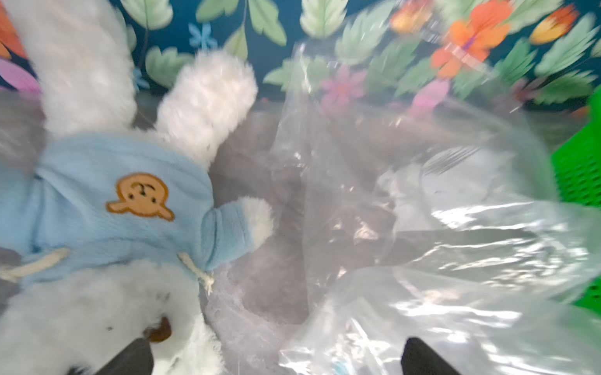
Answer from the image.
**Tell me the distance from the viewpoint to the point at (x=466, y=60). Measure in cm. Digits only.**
33.0

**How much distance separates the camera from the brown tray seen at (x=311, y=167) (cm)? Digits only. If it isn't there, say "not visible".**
not visible

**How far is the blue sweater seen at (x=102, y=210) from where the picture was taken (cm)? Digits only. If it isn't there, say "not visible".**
15.3

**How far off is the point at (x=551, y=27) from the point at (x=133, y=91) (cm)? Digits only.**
43.0

